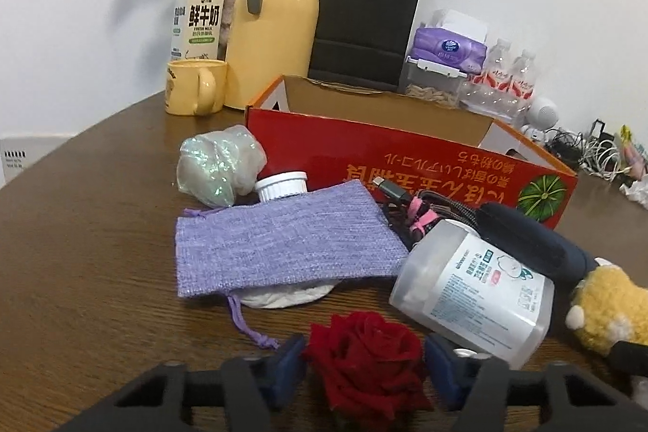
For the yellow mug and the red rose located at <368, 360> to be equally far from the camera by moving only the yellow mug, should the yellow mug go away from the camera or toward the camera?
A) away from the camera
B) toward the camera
B

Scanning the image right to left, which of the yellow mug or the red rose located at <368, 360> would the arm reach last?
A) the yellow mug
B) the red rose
A

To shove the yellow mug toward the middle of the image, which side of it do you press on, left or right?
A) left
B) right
A

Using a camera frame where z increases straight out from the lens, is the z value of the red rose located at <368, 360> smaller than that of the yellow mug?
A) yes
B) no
A

